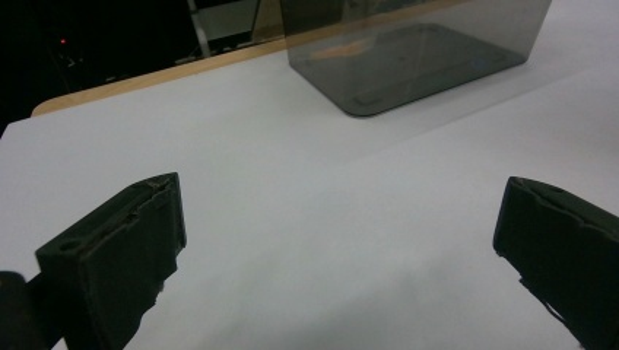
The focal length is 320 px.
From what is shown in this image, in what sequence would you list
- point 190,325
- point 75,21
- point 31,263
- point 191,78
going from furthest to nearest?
1. point 75,21
2. point 191,78
3. point 31,263
4. point 190,325

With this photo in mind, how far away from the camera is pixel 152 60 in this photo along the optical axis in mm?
1462

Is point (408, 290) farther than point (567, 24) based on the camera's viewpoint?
No

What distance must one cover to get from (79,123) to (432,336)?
35.6 centimetres

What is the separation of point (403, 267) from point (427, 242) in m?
0.022

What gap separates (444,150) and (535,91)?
133mm

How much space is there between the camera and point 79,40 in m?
1.446

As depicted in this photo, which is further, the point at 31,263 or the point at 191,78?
the point at 191,78

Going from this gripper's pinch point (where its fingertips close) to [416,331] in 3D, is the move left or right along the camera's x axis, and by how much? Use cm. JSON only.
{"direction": "right", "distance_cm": 4.0}

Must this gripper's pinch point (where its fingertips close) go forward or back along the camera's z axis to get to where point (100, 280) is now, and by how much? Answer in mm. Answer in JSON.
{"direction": "back", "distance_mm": 55}

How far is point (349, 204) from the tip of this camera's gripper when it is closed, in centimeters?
9.5

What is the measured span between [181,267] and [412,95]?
0.758ft

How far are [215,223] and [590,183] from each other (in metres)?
0.244

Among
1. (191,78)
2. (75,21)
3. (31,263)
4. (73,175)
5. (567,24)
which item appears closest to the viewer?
(31,263)

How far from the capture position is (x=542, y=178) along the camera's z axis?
210mm

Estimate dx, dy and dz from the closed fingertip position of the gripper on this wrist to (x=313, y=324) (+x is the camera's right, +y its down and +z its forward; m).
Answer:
(-0.008, 0.065, 0.039)

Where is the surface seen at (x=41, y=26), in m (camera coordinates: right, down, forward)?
(-0.883, -0.490, 1.040)

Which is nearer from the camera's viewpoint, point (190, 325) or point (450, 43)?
point (190, 325)

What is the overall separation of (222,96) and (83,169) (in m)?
0.142

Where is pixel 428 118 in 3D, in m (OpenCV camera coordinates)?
(0.103, -0.048, 0.271)

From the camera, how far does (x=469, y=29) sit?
0.874ft

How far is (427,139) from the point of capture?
250mm

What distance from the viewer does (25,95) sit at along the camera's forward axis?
109.2cm

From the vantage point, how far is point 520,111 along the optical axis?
0.881ft

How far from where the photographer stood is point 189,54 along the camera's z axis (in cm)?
149.5

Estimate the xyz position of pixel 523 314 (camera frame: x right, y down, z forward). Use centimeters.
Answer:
(10.1, 6.6, 14.7)

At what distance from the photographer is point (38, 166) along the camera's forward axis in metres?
0.264
